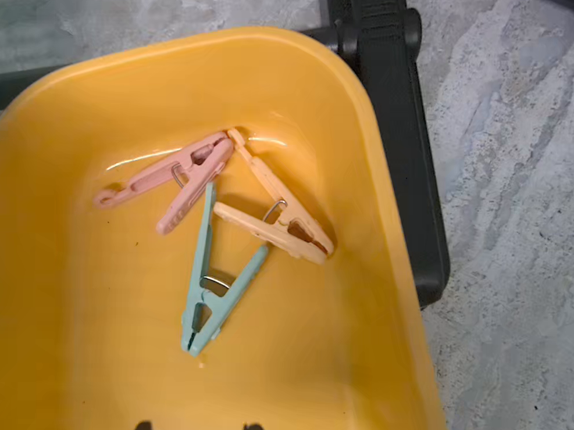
The point at (480, 258) and the loose pins at (206, 253): distance? Roughly is fine. If something is missing from the image, reply NOT_FOUND. Answer: about 13 centimeters
How far from the camera would you say the point at (310, 16) is? Roughly is fine. Answer: about 25 centimeters
Locate the orange tray and estimate the distance from the camera (centimeters). If something is missing from the image, reply NOT_FOUND. Answer: (49, 302), 18 centimeters
Find the distance between the point at (538, 360) and the camera. Roughly is fine. Answer: about 20 centimeters
